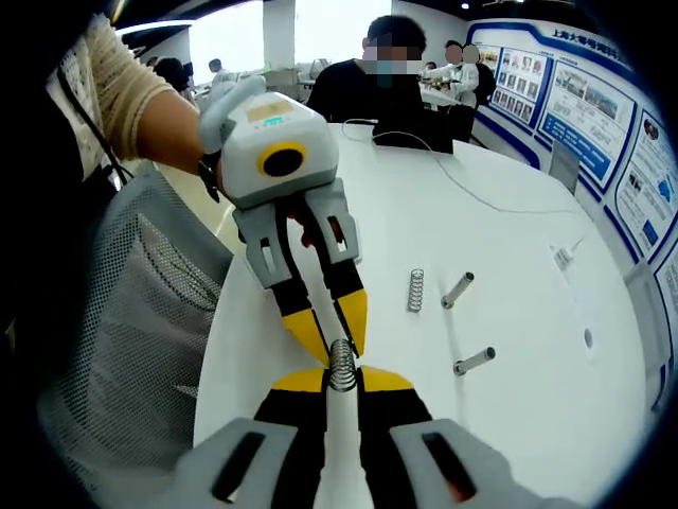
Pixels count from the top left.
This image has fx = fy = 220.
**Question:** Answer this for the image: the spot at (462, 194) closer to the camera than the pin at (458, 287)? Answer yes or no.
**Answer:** No.

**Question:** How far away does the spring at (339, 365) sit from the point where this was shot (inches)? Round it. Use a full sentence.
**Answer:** The depth of the spring at (339, 365) is 5 in.

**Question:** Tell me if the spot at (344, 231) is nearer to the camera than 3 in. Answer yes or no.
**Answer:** No.

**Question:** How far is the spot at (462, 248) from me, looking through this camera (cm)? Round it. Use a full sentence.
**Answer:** The spot at (462, 248) is at a depth of 30 cm.

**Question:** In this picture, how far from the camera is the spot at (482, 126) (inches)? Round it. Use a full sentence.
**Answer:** From the lens, the spot at (482, 126) is about 102 in away.

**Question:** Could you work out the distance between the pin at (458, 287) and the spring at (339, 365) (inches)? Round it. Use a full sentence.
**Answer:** The distance separating the pin at (458, 287) and the spring at (339, 365) is roughly 6 in.

